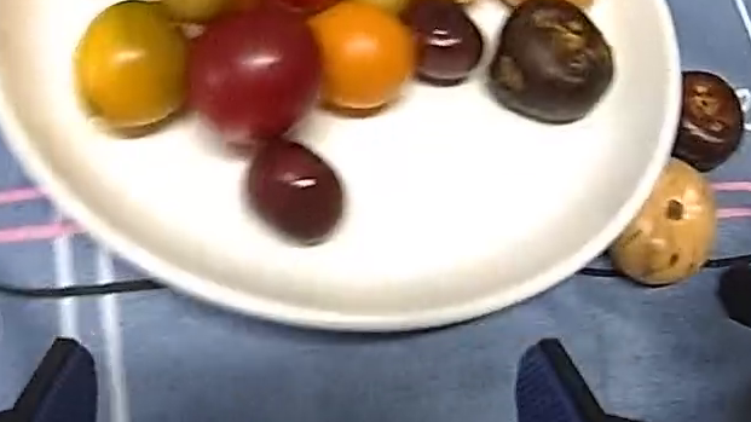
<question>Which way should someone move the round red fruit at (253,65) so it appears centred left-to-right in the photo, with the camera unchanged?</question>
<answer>right</answer>
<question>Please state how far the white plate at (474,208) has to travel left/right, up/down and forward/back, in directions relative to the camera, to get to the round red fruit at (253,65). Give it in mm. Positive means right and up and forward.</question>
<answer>(-71, 43, -33)</answer>
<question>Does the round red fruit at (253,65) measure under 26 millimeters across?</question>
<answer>No.</answer>
